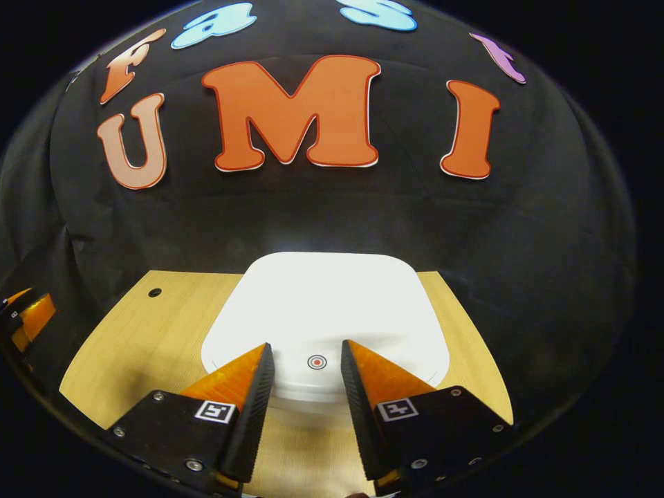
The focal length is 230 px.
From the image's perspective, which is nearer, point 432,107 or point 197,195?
point 432,107

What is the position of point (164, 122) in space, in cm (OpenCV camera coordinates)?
(-36.8, -34.3, 31.3)

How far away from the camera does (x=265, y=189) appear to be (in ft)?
1.533

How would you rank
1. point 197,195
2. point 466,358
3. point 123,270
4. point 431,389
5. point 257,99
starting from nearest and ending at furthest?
point 431,389 < point 257,99 < point 466,358 < point 197,195 < point 123,270

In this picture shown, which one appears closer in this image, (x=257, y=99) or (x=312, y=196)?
(x=257, y=99)

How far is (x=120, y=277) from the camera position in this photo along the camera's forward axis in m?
0.527

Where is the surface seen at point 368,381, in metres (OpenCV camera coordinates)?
(0.021, 0.076, 0.093)

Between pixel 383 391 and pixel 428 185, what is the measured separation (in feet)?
1.633

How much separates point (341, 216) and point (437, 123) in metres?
0.342

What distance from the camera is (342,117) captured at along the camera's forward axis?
354 mm

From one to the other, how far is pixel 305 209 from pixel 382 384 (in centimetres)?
46.5

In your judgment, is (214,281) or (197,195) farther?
(214,281)

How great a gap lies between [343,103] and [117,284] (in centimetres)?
96.2

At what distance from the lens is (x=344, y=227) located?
0.547 metres

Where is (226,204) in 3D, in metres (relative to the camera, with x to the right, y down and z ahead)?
(-0.256, -0.128, 0.489)

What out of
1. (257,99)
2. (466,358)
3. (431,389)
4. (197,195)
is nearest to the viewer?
(431,389)

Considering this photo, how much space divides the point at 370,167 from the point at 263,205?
0.265m

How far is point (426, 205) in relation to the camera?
1.655 ft

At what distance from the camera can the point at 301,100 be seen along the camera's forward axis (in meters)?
0.324

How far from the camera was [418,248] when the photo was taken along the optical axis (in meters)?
0.604

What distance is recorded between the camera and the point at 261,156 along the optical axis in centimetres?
40.7

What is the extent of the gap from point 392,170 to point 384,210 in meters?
0.115

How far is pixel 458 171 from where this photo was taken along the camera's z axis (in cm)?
43.2
